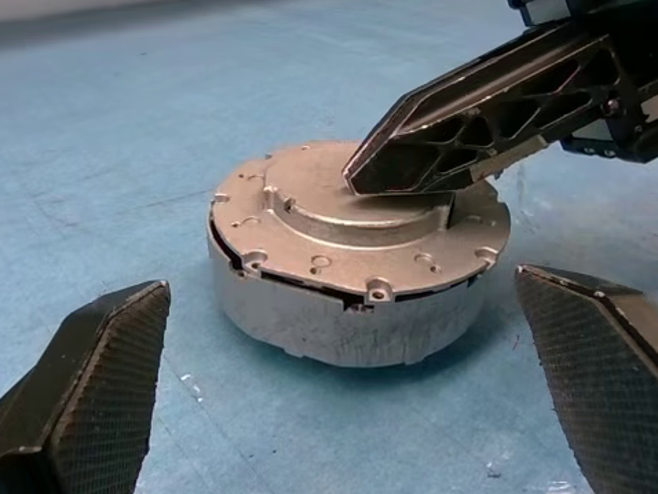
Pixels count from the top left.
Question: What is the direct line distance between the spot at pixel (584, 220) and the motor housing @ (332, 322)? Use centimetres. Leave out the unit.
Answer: 14.4

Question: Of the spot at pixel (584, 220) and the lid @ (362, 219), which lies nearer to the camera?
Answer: lid @ (362, 219)

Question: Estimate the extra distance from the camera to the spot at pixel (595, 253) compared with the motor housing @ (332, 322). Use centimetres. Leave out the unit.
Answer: 7.0

